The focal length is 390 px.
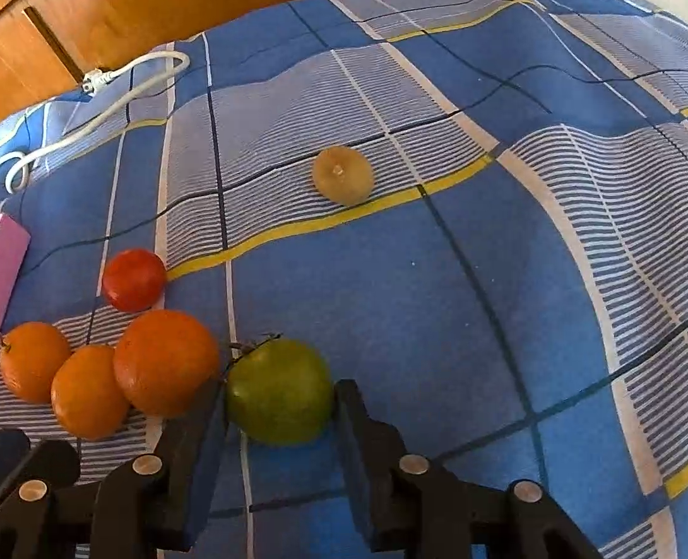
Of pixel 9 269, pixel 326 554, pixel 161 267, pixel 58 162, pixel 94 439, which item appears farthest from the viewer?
pixel 58 162

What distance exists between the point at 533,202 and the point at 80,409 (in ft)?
0.63

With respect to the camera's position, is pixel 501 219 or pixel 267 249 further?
pixel 267 249

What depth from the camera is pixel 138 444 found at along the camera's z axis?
0.413 ft

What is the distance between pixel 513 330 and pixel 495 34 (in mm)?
233

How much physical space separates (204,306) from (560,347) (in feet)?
0.46

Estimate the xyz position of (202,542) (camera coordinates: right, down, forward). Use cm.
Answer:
(-4.3, 8.8, 10.1)

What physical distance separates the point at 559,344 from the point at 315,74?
0.734ft

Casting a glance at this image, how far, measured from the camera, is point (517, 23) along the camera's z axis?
0.23m

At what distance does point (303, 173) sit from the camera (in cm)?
19.2

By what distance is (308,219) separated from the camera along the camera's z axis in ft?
0.57

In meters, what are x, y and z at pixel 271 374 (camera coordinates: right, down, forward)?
(-0.020, 0.027, 0.106)

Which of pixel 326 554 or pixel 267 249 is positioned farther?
pixel 267 249

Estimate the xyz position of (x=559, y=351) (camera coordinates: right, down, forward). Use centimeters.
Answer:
(7.1, 2.2, 11.1)

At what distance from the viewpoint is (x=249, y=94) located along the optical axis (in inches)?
9.56

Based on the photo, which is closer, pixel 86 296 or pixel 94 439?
pixel 94 439

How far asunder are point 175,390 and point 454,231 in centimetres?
12.1

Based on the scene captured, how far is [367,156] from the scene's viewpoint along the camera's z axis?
0.623 feet

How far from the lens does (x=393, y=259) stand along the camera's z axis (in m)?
0.15

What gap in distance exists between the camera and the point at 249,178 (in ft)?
0.65

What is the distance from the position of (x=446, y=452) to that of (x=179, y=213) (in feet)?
0.57

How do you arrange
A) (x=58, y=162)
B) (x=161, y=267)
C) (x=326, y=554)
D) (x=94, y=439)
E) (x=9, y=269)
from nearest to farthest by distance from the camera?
1. (x=326, y=554)
2. (x=94, y=439)
3. (x=161, y=267)
4. (x=9, y=269)
5. (x=58, y=162)

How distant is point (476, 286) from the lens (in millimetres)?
137
